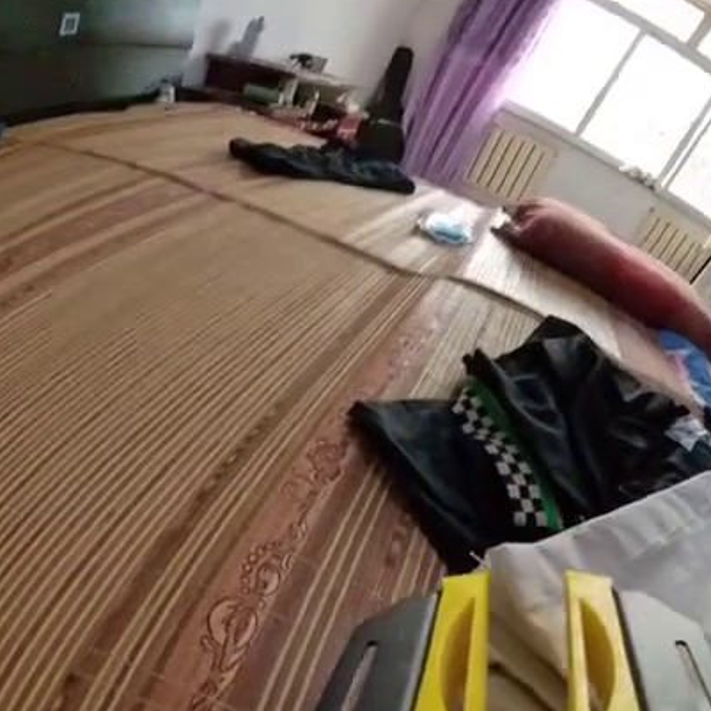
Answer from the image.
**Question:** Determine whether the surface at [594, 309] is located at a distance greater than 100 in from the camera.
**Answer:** No

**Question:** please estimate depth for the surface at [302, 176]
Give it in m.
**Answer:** About 1.484 m

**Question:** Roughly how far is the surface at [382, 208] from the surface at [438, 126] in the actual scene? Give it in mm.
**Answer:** About 3192 mm

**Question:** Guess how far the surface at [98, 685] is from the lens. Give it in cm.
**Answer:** About 30.5 cm

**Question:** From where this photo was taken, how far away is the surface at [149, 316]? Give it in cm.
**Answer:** About 73.3 cm

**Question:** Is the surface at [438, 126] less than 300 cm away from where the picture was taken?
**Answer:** No

